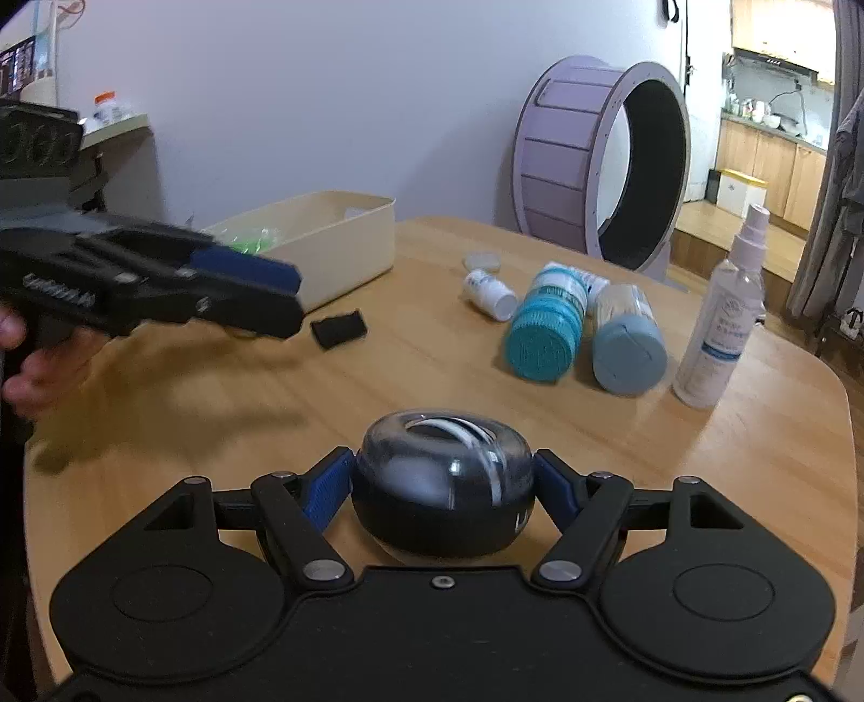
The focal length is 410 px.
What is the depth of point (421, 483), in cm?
11.5
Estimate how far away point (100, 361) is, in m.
0.279
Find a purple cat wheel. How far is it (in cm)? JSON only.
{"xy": [571, 108], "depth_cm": 92.2}
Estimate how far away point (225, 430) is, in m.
0.222
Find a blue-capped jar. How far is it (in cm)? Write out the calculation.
Position in the image: (541, 344)
Endpoints: (516, 311), (581, 335)
Apparent span = √((581 − 516)² + (335 − 311)²) = 69 px
Physical span ≈ 4.4 cm
Distance = focal length × physical span ÷ apparent span = 410 × 4.4 ÷ 69 = 26.1 cm
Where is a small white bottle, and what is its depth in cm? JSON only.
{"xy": [733, 305], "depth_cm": 19.0}
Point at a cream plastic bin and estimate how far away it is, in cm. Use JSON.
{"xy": [340, 237], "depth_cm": 31.9}
